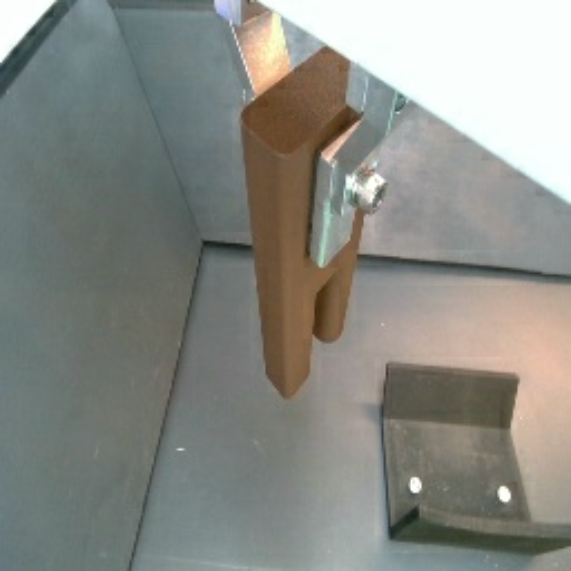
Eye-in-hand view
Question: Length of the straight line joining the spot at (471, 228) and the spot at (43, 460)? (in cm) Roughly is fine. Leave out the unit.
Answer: 45

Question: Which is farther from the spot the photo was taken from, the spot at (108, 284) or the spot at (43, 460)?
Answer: spot at (108, 284)

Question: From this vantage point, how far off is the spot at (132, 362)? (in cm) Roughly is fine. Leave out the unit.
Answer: 32

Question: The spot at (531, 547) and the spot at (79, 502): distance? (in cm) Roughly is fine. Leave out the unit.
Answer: 34

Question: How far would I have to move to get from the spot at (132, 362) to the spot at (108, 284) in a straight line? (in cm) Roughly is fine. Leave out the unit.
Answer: 6

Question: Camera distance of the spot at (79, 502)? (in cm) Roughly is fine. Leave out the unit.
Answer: 26

